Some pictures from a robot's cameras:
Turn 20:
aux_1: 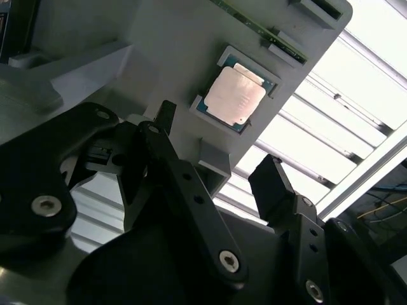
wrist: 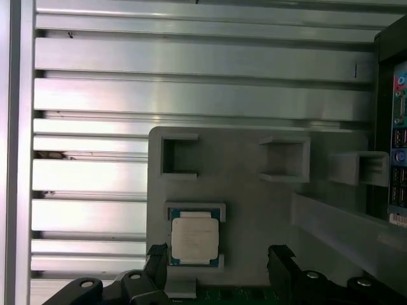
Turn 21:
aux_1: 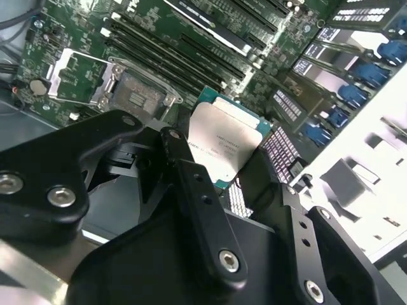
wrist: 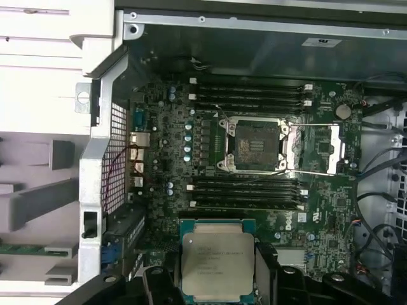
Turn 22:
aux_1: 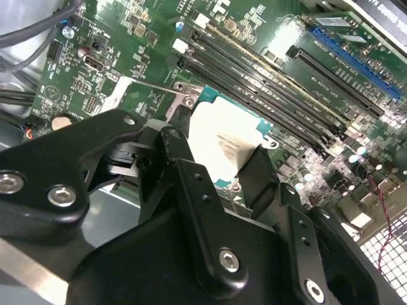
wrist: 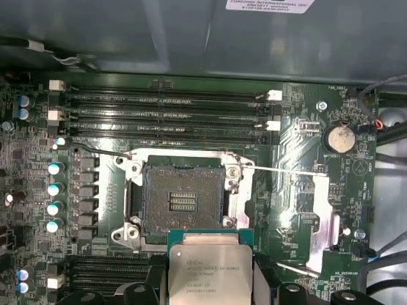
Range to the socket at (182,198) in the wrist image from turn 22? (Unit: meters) The socket at (182,198) in the wrist image from turn 22 appears at a camera distance of 0.213 meters.
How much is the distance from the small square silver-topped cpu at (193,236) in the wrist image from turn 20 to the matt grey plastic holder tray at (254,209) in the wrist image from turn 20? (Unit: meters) Measured in 3D, the distance from the small square silver-topped cpu at (193,236) in the wrist image from turn 20 to the matt grey plastic holder tray at (254,209) in the wrist image from turn 20 is 0.065 meters.
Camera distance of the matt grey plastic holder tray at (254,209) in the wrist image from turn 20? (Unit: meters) The matt grey plastic holder tray at (254,209) in the wrist image from turn 20 has a depth from the camera of 0.246 meters.
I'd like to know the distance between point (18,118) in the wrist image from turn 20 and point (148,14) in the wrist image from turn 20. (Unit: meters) The Euclidean distance from point (18,118) in the wrist image from turn 20 to point (148,14) in the wrist image from turn 20 measures 0.164 meters.
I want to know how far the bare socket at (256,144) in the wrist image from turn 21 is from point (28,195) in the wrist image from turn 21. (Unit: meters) Measured in 3D, the distance from the bare socket at (256,144) in the wrist image from turn 21 to point (28,195) in the wrist image from turn 21 is 0.263 meters.
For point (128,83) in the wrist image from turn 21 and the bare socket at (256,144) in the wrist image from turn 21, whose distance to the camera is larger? Checking point (128,83) in the wrist image from turn 21 against the bare socket at (256,144) in the wrist image from turn 21, the farther from the camera turns out to be the bare socket at (256,144) in the wrist image from turn 21.
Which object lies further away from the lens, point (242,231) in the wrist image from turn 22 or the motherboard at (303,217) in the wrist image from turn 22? Out of point (242,231) in the wrist image from turn 22 and the motherboard at (303,217) in the wrist image from turn 22, the one further from the camera is the motherboard at (303,217) in the wrist image from turn 22.
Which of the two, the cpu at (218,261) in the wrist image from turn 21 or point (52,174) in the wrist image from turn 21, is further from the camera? When the cpu at (218,261) in the wrist image from turn 21 and point (52,174) in the wrist image from turn 21 are compared by camera distance, the farther is point (52,174) in the wrist image from turn 21.
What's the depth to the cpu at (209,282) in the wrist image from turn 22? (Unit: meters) Looking through the camera, the cpu at (209,282) in the wrist image from turn 22 is about 0.143 meters away.
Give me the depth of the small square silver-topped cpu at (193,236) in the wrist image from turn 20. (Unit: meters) In camera coordinates, the small square silver-topped cpu at (193,236) in the wrist image from turn 20 has a depth of 0.229 meters.
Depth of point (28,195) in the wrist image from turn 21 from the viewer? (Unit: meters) The camera sees point (28,195) in the wrist image from turn 21 at a depth of 0.235 meters.
